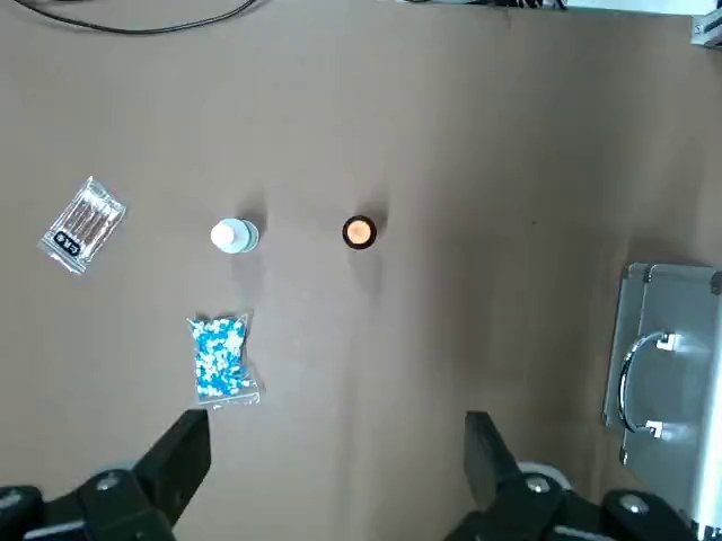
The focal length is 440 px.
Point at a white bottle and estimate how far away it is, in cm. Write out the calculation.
Pixel: (234, 236)
Edges: (235, 219), (235, 253)
Size in pixels = 253 - 219 = 34 px
Real size ≈ 4.4 cm
Distance from the camera = focal length × real size / size in pixels = 440 × 4.4 / 34 = 56.9 cm
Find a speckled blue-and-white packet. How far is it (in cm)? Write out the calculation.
Pixel: (223, 377)
Edges: (219, 320), (229, 402)
Size in pixels = √((229 - 219)² + (402 - 320)²) = 83 px
Real size ≈ 12.7 cm
Distance from the camera = focal length × real size / size in pixels = 440 × 12.7 / 83 = 67.3 cm
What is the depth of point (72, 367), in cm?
65.7
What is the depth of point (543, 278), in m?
0.642
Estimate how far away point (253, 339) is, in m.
0.652
